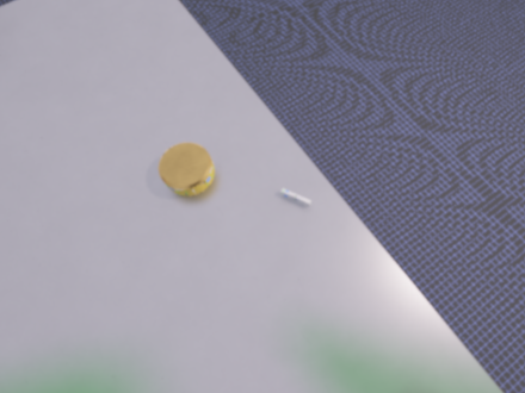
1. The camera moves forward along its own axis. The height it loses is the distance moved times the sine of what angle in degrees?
68
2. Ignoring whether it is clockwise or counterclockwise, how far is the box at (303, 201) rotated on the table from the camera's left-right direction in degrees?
27
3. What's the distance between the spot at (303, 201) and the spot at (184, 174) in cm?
19.3
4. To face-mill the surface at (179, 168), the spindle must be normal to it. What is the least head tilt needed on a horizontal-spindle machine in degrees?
90
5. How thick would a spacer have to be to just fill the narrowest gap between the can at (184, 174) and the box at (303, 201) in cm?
11.6
